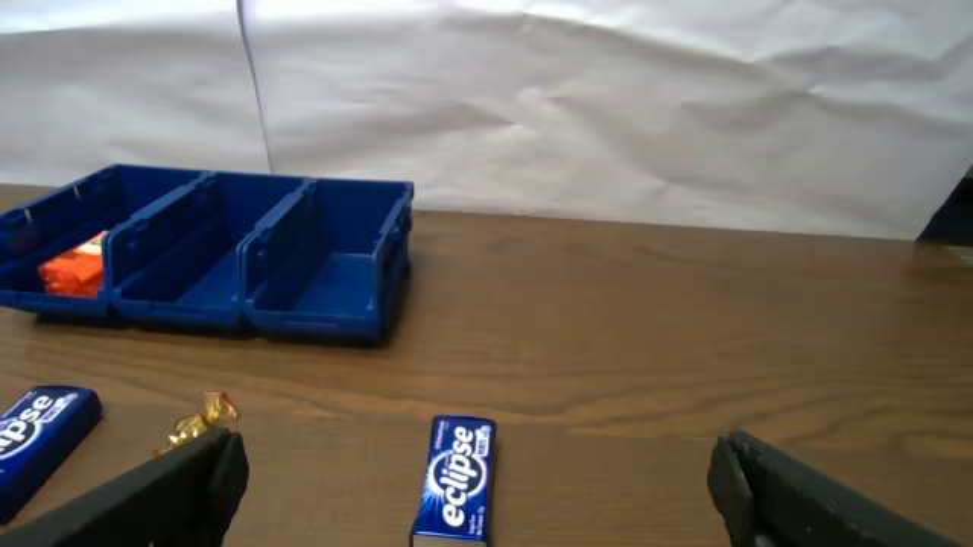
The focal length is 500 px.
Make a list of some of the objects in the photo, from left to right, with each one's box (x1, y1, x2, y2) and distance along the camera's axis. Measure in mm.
1. blue eclipse mint box: [0, 386, 102, 524]; 279 mm
2. blue plastic bin: [0, 166, 199, 316]; 393 mm
3. orange snack packet: [38, 231, 106, 296]; 386 mm
4. blue plastic bin: [103, 172, 303, 327]; 422 mm
5. blue plastic bin: [243, 179, 414, 339]; 501 mm
6. blue eclipse mint box: [410, 415, 497, 547]; 247 mm

